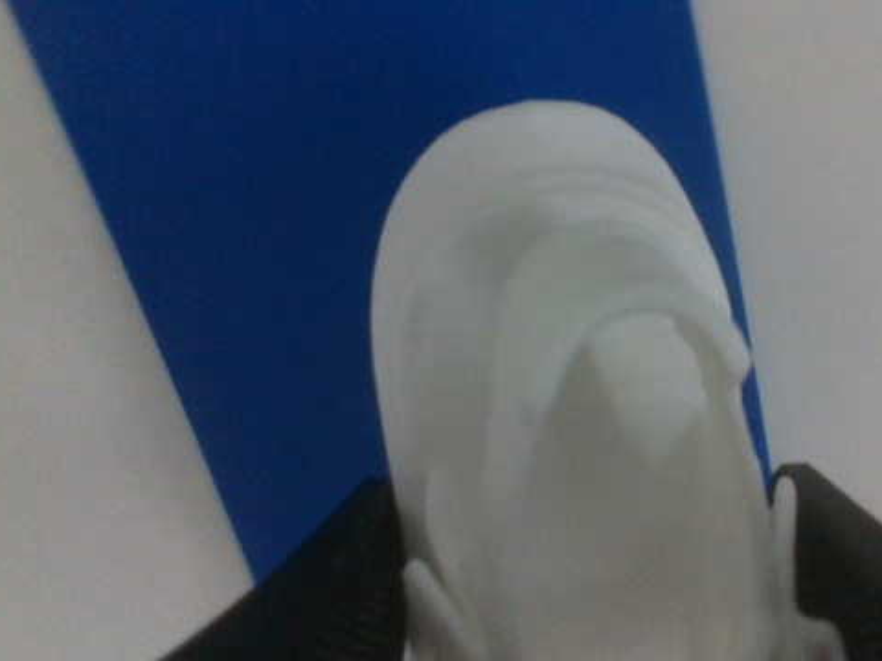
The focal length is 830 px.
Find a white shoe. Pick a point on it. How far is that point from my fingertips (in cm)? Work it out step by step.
Where the fingertips would meet: at (593, 547), depth ≈ 11.9 cm
White shoe: at (596, 551), depth ≈ 12.9 cm
Forward = object depth - fingertip depth = 12.9 - 11.9 = 1.0 cm
Right of the fingertips ≈ 0.1 cm
Down from the fingertips ≈ 0.3 cm
Total distance = √(forward² + right² + down²) = √(1.0² + 0.1² + 0.3²) = 1.0 cm
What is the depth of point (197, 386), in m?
0.162
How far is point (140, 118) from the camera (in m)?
0.148
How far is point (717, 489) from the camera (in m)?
0.131
